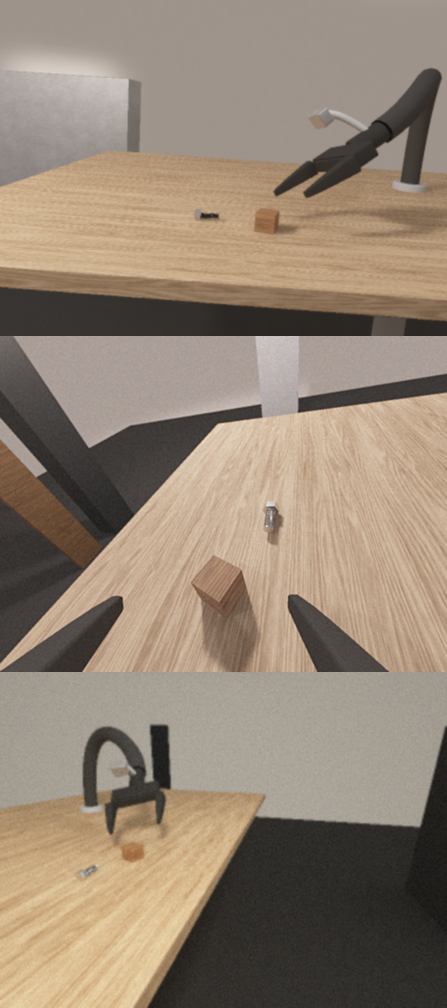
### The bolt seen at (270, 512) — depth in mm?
249

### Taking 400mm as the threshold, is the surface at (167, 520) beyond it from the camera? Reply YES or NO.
NO.

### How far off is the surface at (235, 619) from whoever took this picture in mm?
173

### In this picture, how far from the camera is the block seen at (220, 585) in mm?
165

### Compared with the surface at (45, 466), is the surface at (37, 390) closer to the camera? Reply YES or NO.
YES.

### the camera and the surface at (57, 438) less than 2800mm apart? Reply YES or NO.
YES.

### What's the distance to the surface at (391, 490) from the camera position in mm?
253

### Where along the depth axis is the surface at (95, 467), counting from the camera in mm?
1492

